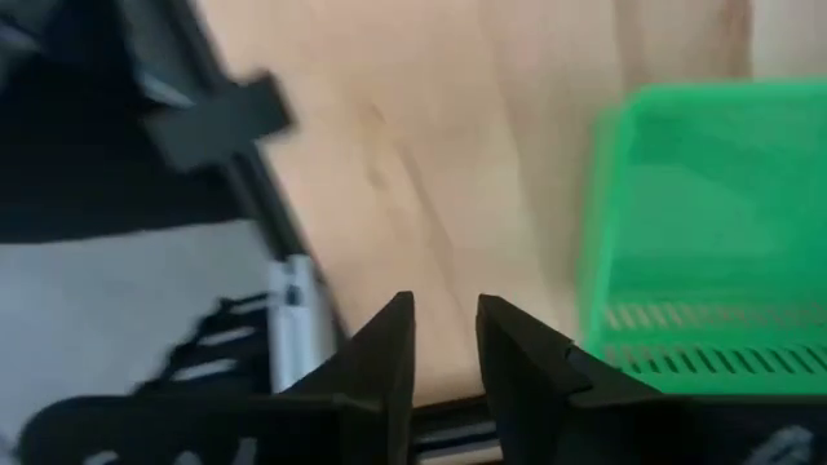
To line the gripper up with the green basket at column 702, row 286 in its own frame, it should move 123 mm to the right and 33 mm down.
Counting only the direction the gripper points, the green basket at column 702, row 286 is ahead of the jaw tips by 75 mm.
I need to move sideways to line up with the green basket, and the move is 123 mm to the right.
